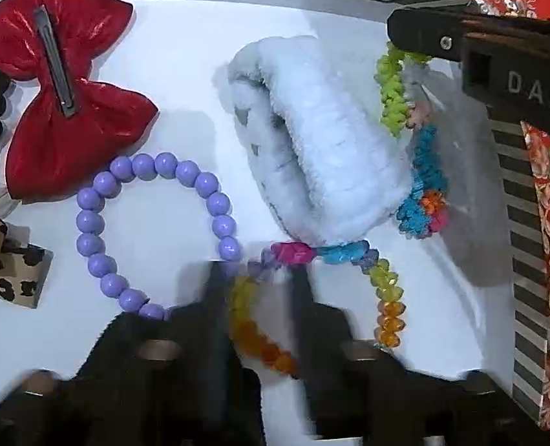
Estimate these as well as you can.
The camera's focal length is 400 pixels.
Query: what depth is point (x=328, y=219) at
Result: It's about 134 mm away.
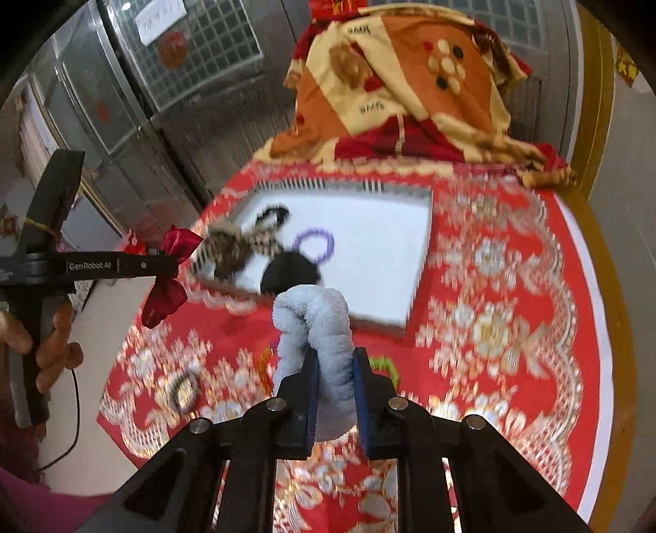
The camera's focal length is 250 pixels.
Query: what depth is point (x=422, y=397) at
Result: It's about 224 mm away.
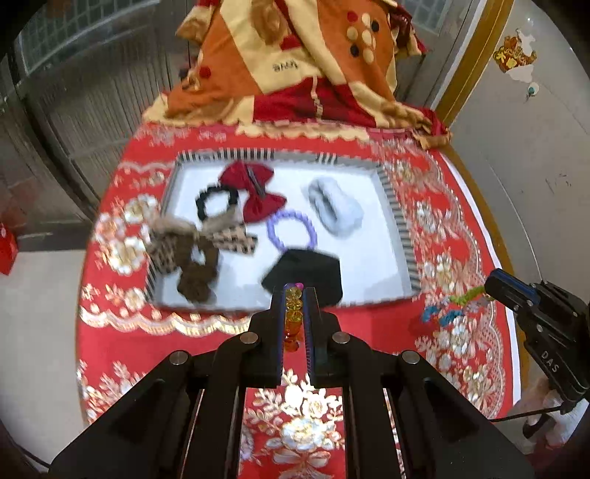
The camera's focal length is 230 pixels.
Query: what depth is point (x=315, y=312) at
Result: It's about 97 mm away.
